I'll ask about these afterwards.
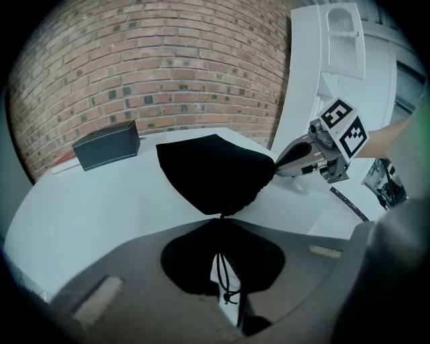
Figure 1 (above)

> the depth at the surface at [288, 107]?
61.8 centimetres
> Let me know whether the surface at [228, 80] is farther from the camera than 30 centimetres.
yep
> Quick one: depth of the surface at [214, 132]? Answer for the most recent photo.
49.9 centimetres
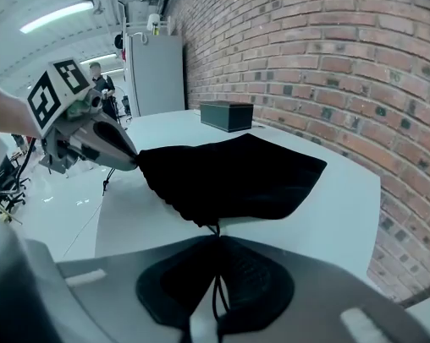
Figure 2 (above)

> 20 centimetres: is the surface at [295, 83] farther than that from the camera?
yep
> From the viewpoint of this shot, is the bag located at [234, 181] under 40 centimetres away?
yep
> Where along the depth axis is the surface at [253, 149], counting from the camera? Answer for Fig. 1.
35.0 centimetres
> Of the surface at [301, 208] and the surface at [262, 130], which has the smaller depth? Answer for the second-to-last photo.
the surface at [301, 208]
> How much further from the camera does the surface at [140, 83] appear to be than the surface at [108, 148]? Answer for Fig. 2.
81.7 centimetres
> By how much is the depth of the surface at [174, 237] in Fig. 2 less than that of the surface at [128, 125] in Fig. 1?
10.2 centimetres
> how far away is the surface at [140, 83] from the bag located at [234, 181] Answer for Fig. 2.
135.0 centimetres
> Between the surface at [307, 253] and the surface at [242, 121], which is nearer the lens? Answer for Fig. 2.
the surface at [307, 253]
